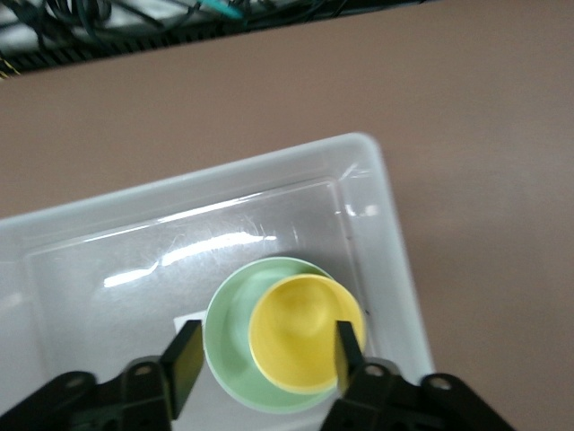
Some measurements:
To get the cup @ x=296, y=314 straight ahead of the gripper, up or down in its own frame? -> down
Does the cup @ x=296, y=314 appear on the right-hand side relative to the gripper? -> yes
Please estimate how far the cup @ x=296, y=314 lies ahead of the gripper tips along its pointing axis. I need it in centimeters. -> 10.7 centimeters
